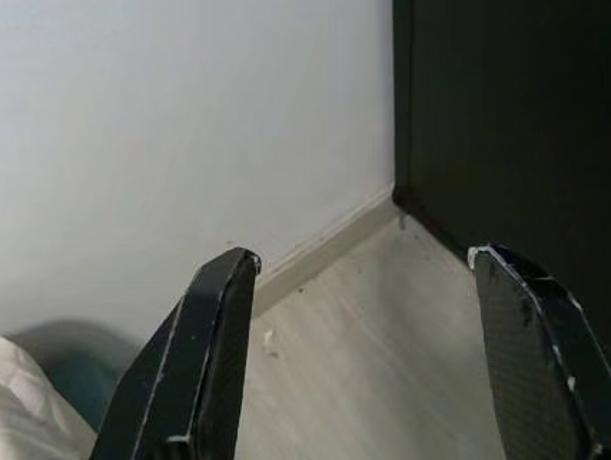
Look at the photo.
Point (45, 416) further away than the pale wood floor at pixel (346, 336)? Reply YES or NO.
NO

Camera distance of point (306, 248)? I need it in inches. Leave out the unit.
33.4

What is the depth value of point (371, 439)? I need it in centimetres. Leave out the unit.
77.6

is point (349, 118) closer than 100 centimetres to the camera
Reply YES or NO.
YES

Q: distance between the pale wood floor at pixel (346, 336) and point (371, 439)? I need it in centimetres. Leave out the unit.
14.5

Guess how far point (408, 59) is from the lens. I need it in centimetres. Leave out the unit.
64.8

